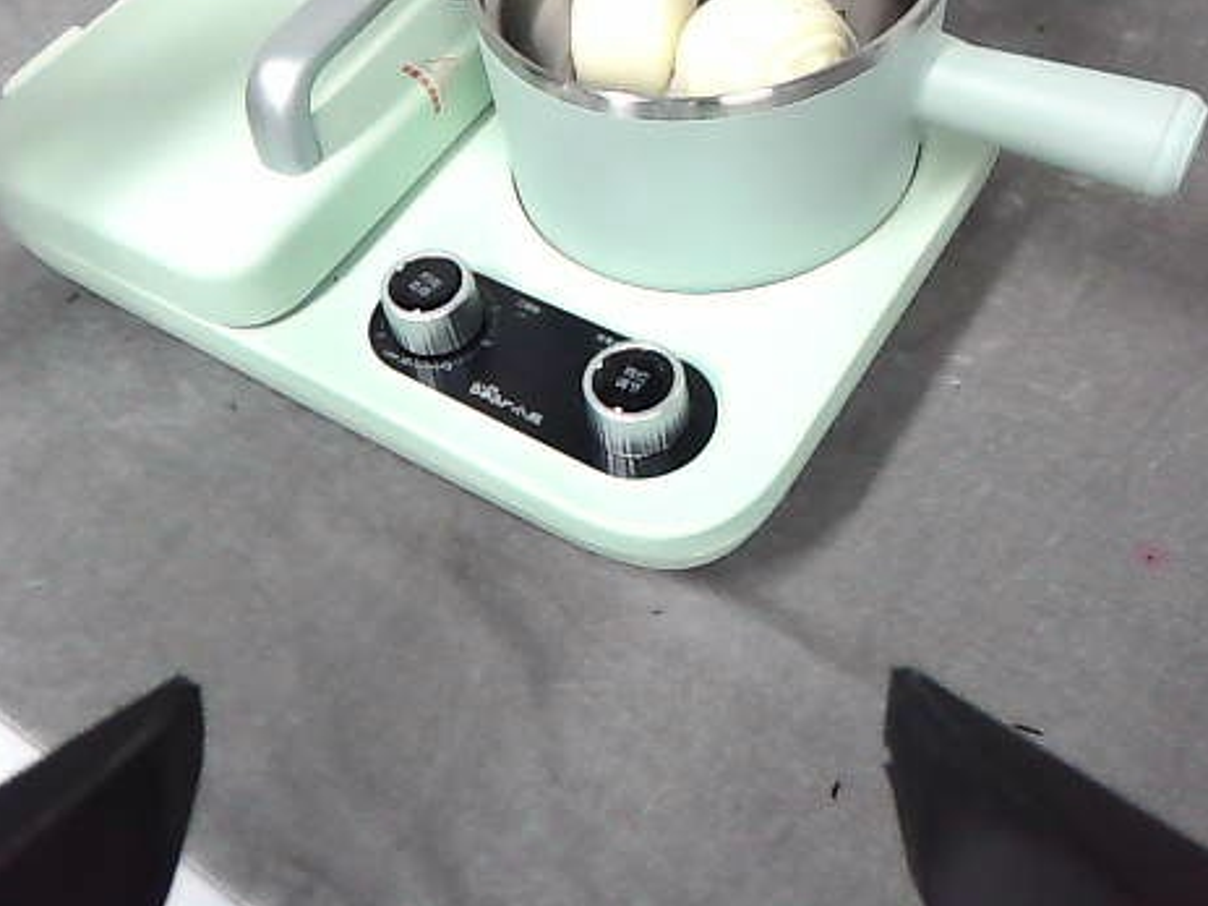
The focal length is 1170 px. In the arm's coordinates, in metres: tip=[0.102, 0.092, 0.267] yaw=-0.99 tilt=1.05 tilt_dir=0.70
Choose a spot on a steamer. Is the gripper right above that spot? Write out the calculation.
Steamer: pixel (718, 150)
Going straight down, the gripper lands: below the image
Gap right in the image ≈ 0.028 m
Gap up in the image ≈ 0.238 m
Image right, in the arm's axes = (cos(yaw), sin(yaw)) = (cos(-0.99), sin(-0.99)) = (0.549, -0.836)
Image up, in the arm's axes = (-sin(yaw), cos(yaw)) = (0.836, 0.549)
Move = gap right * image right + gap up * image up = 0.028 * (0.549, -0.836) + 0.238 * (0.836, 0.549) = (0.214, 0.107) m
Goal = tip + move = (0.102, 0.092) + (0.214, 0.107) = (0.316, 0.199) m
Length of the move = sqrt(0.214^2 + 0.107^2) = 0.239 m
Lined up (within 0.02 m)? 0.239 >= 0.02, so no
